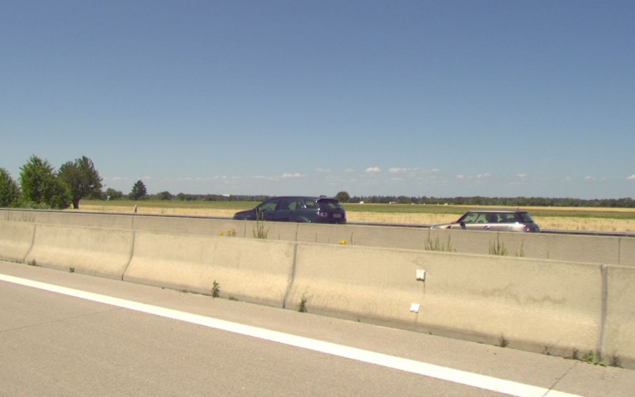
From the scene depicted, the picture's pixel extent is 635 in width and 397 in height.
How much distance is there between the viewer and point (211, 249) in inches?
318

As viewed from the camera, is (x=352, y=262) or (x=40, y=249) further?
(x=40, y=249)

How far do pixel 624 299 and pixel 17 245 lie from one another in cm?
1124

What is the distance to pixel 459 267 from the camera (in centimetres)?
596

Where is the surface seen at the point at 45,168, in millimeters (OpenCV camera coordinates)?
(-29701, -3235, 57679)

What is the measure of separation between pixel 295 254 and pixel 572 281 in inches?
126

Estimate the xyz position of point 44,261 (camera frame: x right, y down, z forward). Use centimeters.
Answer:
(-543, 122, 1054)

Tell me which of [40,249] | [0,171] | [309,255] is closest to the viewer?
[309,255]

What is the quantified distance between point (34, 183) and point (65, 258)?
52474 millimetres

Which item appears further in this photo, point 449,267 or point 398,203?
point 398,203

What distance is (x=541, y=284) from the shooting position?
5518mm

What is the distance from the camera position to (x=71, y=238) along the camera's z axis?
10317mm

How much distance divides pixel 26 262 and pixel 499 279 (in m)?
9.44

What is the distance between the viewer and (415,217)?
57.8 ft

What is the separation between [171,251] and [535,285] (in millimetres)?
5345

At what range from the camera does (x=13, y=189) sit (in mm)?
63680

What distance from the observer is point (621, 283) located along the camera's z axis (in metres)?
5.15

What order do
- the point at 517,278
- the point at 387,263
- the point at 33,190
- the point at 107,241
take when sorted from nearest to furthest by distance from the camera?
the point at 517,278
the point at 387,263
the point at 107,241
the point at 33,190

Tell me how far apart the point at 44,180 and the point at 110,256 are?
52979 mm

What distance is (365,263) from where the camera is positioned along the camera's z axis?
6.58 metres

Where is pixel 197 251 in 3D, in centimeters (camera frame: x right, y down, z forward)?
(-183, 78, 829)

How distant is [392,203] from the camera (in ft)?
55.6

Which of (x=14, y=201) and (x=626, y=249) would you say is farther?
(x=14, y=201)
